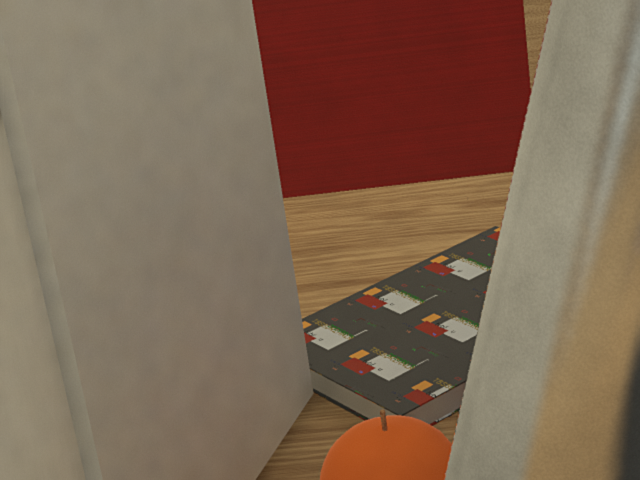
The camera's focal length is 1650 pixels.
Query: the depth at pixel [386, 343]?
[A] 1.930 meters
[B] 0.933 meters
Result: [B] 0.933 meters
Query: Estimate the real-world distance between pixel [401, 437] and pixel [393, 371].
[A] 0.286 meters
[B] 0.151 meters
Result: [B] 0.151 meters
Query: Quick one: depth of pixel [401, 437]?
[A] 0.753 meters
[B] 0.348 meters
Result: [A] 0.753 meters
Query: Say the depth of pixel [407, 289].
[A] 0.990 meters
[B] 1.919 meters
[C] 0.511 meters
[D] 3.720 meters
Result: [A] 0.990 meters
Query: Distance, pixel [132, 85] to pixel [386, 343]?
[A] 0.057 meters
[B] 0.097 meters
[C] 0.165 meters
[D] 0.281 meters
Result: [D] 0.281 meters
